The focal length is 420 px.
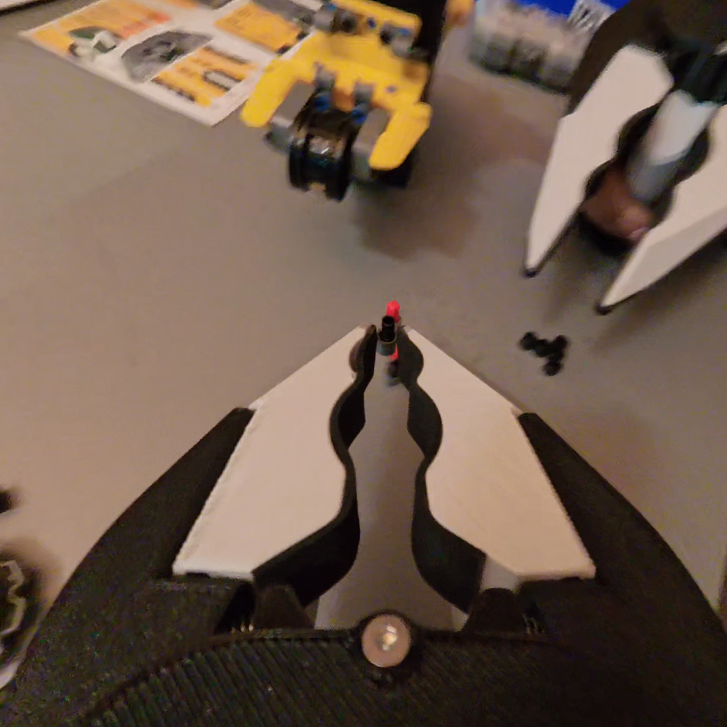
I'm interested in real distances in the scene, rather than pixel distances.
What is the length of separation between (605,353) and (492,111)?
0.732ft

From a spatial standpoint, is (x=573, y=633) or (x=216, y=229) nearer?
(x=573, y=633)

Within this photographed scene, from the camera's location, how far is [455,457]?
0.082 meters

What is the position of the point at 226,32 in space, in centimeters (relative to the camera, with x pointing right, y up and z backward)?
(-9.7, 23.8, -31.8)

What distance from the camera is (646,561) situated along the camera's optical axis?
0.061m

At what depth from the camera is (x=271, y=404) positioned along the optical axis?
10.0 cm

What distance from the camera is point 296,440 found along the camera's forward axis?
0.088m

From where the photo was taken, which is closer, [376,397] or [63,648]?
[63,648]

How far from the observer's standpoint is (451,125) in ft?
1.026

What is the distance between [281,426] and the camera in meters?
0.092

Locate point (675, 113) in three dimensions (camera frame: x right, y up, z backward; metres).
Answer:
(0.135, 0.108, -0.175)

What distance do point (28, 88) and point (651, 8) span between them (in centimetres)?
31.4

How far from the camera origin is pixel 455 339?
0.215m

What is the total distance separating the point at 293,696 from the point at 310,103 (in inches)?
7.60

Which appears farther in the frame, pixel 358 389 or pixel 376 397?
pixel 376 397

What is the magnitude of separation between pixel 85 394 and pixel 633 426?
249 mm

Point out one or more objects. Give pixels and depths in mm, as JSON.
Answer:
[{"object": "printed sheet", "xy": [173, 33], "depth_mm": 305}, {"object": "grey table", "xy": [136, 262], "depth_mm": 207}]

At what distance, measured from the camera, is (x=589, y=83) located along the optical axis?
6.42 inches
